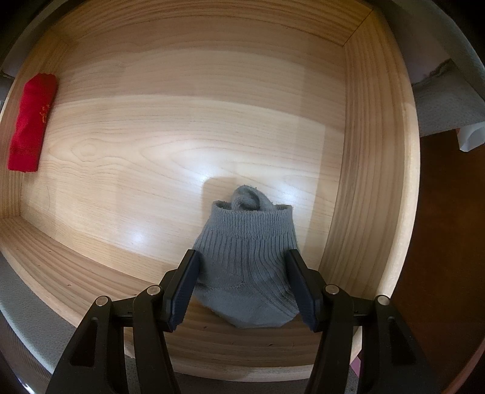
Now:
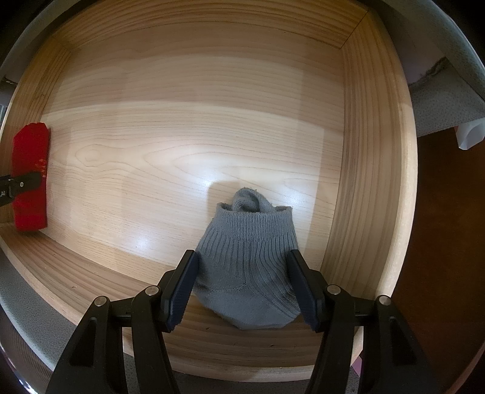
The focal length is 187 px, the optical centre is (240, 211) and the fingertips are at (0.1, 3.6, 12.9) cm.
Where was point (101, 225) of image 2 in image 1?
[96, 221]
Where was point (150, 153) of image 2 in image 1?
[147, 148]
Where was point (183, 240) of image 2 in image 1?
[180, 237]
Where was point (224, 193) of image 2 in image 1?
[222, 189]
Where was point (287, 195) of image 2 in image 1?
[287, 192]
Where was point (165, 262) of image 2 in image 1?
[162, 259]
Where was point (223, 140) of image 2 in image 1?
[222, 134]
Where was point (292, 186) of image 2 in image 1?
[291, 183]
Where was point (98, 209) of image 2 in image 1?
[94, 205]
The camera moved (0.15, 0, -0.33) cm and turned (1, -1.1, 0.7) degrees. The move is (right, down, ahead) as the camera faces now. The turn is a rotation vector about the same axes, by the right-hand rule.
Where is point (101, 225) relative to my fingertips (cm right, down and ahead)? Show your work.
In image 1: (96, 221)
Lens distortion: too large to triangulate
Depth ≈ 16.4 cm
Right of the camera ≈ -15.3 cm
Down from the camera ≈ 1.6 cm
From the fingertips = (right, down, depth) − fingertips = (-15.3, 1.6, 16.4) − (0.1, 3.6, 12.9) = (-15.4, -2.0, 3.5) cm
Is that point where the fingertips would close? no
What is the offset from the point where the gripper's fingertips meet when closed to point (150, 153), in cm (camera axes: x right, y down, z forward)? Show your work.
In image 1: (147, 148)
Lens distortion: too large to triangulate
Depth ≈ 15.0 cm
Right of the camera ≈ -8.2 cm
Down from the camera ≈ -5.2 cm
From the fingertips = (right, down, depth) − fingertips = (-8.2, -5.2, 15.0) − (0.1, 3.6, 12.9) = (-8.3, -8.8, 2.1) cm
Is that point where the fingertips would close? no
